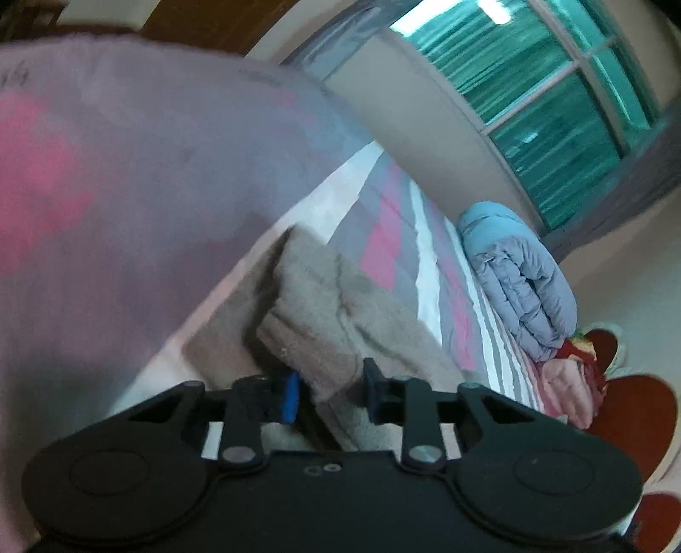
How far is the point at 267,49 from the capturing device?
3.996 feet

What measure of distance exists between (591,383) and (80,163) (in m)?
1.546

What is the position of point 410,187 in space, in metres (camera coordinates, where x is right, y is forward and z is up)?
(0.254, 0.990, 0.331)

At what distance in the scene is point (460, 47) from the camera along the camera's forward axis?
1.245 m

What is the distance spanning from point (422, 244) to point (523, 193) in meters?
1.411

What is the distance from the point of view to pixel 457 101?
1327 millimetres

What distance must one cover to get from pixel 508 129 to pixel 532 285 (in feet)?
3.482

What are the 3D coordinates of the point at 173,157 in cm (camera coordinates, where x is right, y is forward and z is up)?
(-12.2, 20.4, 9.9)

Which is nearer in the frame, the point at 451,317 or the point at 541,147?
the point at 451,317

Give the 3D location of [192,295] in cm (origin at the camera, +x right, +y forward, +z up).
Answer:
(-7.6, 15.8, -0.4)

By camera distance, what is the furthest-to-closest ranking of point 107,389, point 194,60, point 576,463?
point 194,60 → point 107,389 → point 576,463

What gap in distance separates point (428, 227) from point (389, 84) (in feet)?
3.332

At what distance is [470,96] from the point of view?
4.583 feet

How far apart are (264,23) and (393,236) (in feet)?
4.747

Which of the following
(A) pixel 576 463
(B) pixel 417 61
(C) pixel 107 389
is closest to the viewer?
(A) pixel 576 463

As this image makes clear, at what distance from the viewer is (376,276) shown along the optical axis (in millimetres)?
348

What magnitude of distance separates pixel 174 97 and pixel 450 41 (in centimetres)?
171.0

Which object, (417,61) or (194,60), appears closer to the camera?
(194,60)

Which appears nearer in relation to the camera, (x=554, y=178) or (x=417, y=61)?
(x=417, y=61)

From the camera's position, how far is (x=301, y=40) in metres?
1.189

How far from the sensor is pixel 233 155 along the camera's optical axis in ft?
0.878

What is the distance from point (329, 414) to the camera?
5.53 inches

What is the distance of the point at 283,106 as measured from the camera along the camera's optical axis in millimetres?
482
